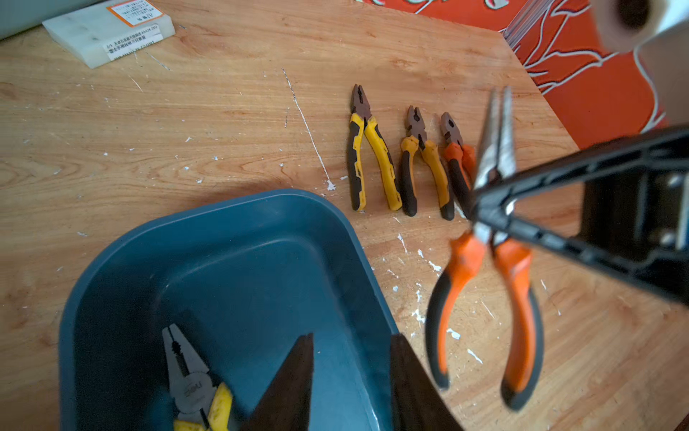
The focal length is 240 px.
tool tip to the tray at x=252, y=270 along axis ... 4.0 in
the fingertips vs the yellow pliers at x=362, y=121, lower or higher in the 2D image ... lower
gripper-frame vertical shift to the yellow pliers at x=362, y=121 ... 1.7 in up
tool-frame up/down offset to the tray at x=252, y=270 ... 2.0 in down
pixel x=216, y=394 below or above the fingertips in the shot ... below
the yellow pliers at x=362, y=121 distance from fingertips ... 10.3 in
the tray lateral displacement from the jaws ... 3.2 in to the left
